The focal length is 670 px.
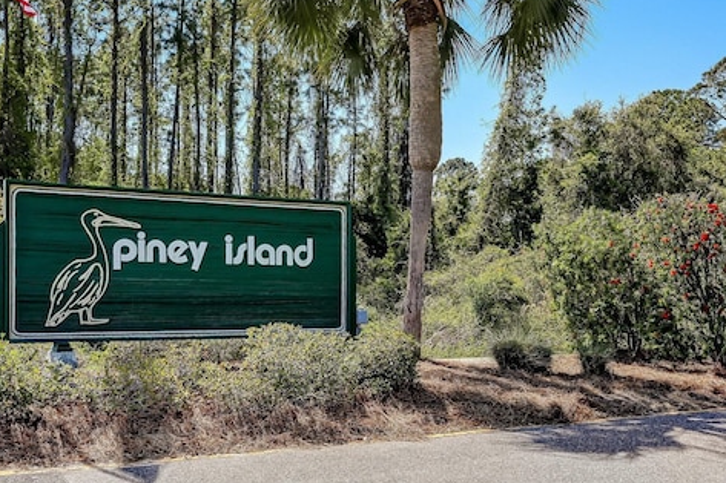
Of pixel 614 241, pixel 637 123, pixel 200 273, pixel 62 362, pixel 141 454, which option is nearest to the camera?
pixel 141 454

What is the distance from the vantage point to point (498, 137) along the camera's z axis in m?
26.0

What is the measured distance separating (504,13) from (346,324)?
4.71 metres

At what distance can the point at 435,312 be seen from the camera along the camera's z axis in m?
16.5

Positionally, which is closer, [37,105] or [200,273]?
[200,273]

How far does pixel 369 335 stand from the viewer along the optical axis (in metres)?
7.02

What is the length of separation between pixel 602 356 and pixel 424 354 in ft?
9.56

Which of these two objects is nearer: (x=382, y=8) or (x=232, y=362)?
(x=232, y=362)

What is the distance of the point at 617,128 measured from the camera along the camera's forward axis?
66.7ft

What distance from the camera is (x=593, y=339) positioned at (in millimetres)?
9001

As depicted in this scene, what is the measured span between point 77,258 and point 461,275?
14851 mm

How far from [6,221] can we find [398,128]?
2912cm

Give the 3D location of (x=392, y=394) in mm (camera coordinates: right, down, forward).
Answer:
(293, 1527, 6598)

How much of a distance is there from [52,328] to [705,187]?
18.3 metres

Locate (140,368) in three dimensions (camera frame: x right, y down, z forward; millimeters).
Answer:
(-1911, 1099, 5830)

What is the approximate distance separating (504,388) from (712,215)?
3633 mm

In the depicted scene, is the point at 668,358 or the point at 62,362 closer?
the point at 62,362

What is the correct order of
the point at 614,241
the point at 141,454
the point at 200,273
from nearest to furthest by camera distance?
the point at 141,454 → the point at 200,273 → the point at 614,241

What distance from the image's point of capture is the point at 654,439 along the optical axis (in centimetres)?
559

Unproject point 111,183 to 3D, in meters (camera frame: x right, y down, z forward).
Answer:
(-11.02, -2.55, 29.97)

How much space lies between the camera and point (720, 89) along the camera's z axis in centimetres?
3790

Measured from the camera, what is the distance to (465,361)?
9.31 m

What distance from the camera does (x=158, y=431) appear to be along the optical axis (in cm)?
539
